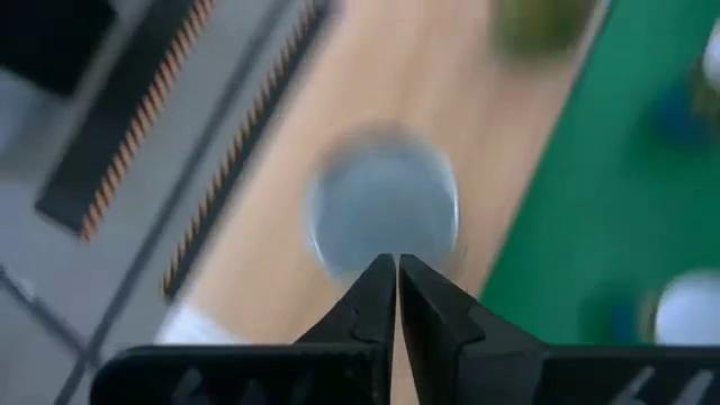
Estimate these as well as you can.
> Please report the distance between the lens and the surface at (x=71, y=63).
around 204.9 cm
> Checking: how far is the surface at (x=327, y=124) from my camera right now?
around 29.2 cm
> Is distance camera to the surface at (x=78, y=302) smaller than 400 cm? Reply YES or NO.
YES
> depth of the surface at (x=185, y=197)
around 162.7 cm
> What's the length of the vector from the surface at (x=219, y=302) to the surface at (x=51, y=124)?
around 254.4 cm
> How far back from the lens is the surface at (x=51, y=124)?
around 209.4 cm
